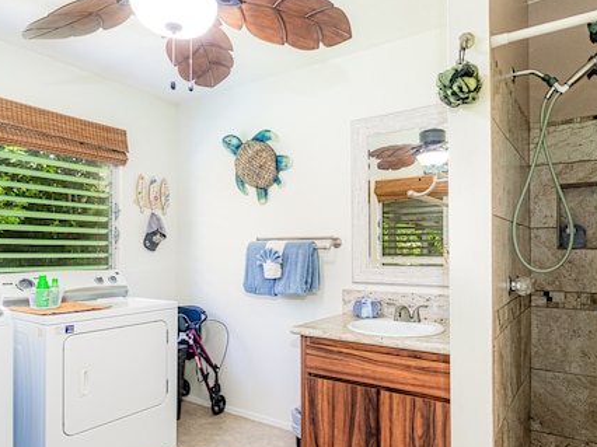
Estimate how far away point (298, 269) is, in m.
2.78
